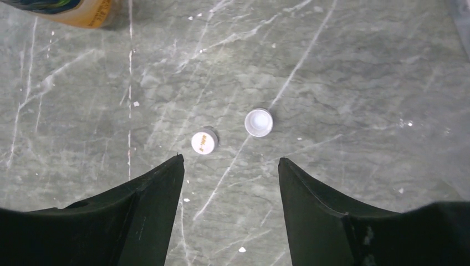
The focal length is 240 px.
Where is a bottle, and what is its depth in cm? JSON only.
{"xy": [90, 14], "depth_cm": 23.0}
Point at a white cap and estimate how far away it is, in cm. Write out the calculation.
Pixel: (204, 141)
Endpoints: (195, 151), (213, 132)
Apparent span = √((213 − 195)² + (151 − 132)²) = 26 px
Actual span ≈ 3.2 cm
Distance = focal length × actual span / apparent span = 240 × 3.2 / 26 = 29.5 cm
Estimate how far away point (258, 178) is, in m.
0.302
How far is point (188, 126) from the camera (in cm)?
29.6
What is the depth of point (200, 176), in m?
0.314
